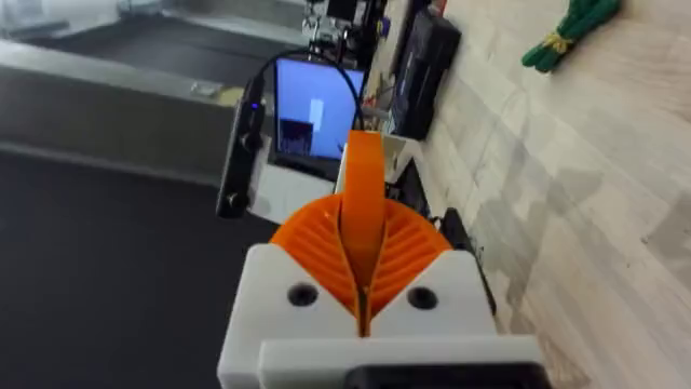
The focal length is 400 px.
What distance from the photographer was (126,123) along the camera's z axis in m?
3.336

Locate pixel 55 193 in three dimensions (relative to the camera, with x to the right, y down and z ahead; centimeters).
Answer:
(-240.0, 4.6, 321.0)

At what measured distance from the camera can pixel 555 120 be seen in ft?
1.254

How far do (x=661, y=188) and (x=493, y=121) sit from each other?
0.893 ft

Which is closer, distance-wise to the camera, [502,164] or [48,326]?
[502,164]

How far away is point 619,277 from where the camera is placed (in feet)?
0.899

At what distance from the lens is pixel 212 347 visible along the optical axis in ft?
7.865

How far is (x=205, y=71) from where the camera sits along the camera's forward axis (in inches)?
191.84

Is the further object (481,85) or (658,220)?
(481,85)

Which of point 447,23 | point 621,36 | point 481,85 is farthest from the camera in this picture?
point 447,23

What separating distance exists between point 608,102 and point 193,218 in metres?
3.320

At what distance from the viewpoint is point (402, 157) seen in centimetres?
32.0

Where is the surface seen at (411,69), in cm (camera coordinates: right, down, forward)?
(12.2, -23.5, 78.0)

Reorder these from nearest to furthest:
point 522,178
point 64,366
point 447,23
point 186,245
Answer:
point 522,178, point 447,23, point 64,366, point 186,245

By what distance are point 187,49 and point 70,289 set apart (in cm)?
378.7

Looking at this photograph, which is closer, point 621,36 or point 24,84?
point 621,36

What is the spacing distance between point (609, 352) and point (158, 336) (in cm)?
263.5

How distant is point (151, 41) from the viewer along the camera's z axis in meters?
5.342

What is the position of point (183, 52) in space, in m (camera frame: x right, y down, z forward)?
(-2.209, -1.799, 5.215)

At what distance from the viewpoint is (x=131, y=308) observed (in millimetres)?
2512

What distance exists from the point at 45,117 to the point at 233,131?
3.876 meters

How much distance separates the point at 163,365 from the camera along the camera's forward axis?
88.69 inches

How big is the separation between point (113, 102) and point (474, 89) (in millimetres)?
3426
